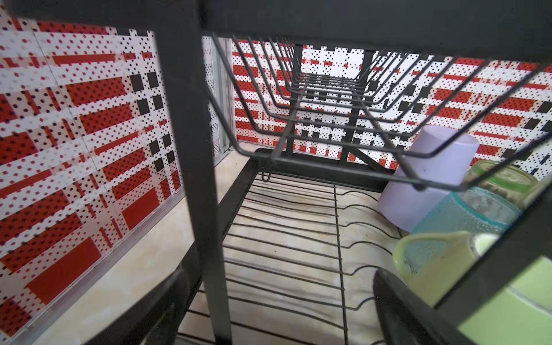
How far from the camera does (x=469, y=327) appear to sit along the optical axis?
12.8cm

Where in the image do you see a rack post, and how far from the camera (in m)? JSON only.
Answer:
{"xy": [206, 209], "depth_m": 0.072}

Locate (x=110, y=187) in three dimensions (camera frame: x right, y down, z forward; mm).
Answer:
(-250, 23, 287)

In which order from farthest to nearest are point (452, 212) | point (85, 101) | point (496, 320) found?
point (85, 101) → point (452, 212) → point (496, 320)

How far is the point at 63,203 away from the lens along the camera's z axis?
0.236 m

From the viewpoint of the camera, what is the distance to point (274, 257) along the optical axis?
9.94 inches

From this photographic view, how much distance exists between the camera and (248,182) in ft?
1.155

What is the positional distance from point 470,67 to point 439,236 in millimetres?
407

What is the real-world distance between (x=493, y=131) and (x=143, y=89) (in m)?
0.717

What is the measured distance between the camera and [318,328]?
19.5 centimetres

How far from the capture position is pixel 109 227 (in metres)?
0.296

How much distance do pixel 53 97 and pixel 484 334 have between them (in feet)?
1.382

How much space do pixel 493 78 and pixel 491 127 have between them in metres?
0.105

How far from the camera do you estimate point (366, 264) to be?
10.13 inches

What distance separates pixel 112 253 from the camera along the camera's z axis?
303 mm

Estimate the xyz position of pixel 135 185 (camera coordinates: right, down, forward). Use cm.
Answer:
(-24.2, 2.4, 32.7)

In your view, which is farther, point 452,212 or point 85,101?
point 85,101

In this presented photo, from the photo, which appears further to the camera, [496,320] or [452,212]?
[452,212]
